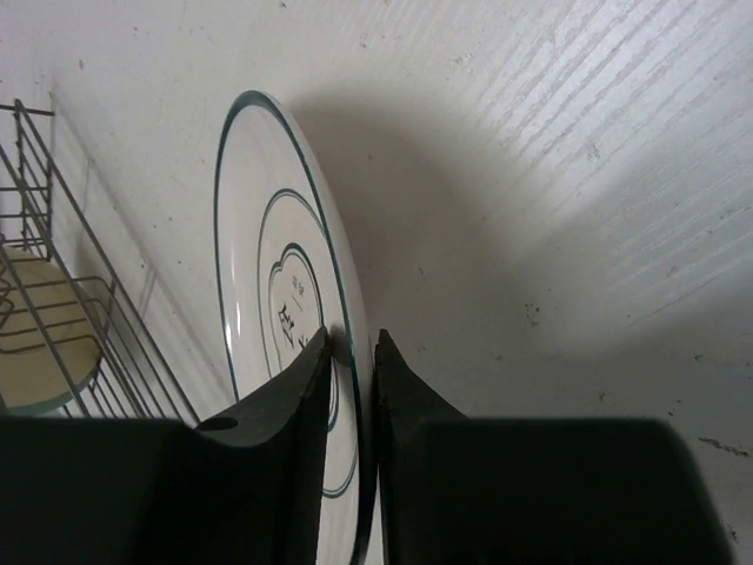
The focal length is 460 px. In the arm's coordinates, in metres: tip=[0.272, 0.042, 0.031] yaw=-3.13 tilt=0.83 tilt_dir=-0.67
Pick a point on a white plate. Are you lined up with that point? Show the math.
White plate: at (268, 278)
Going straight down, the gripper lands at: (402, 316)
Offset right in the image ≈ -0.065 m
Offset up in the image ≈ 0.001 m
Image right, in the arm's axes = (cos(yaw), sin(yaw)) = (cos(-3.13), sin(-3.13)) = (-1.000, -0.012)
Image up, in the arm's axes = (-sin(yaw), cos(yaw)) = (0.012, -1.000)
Move = offset right × image right + offset up × image up = -0.065 × (-1.000, -0.012) + 0.001 × (0.012, -1.000) = (0.065, 0.000) m
Goal = tip + move = (0.272, 0.042) + (0.065, 0.000) = (0.337, 0.042) m
Length of the move = √(0.065² + 0.000²) = 0.065 m
Lined up (within 0.02 m)? 0.065 ≥ 0.02, so no
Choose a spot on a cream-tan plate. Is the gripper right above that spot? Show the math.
Cream-tan plate: at (37, 347)
Going straight down, the gripper lands at: (402, 316)
Offset right in the image ≈ -0.311 m
Offset up in the image ≈ -0.107 m
Image right, in the arm's axes = (cos(yaw), sin(yaw)) = (cos(-3.13), sin(-3.13)) = (-1.000, -0.012)
Image up, in the arm's axes = (-sin(yaw), cos(yaw)) = (0.012, -1.000)
Move = offset right × image right + offset up × image up = -0.311 × (-1.000, -0.012) + (-0.107) × (0.012, -1.000) = (0.310, 0.111) m
Goal = tip + move = (0.272, 0.042) + (0.310, 0.111) = (0.582, 0.153) m
Length of the move = √(0.310² + 0.111²) = 0.329 m
Lined up (within 0.02 m)? 0.329 ≥ 0.02, so no
